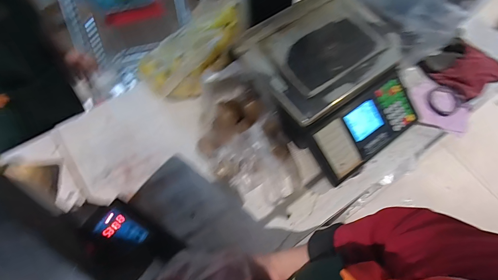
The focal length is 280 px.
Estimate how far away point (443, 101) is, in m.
0.82
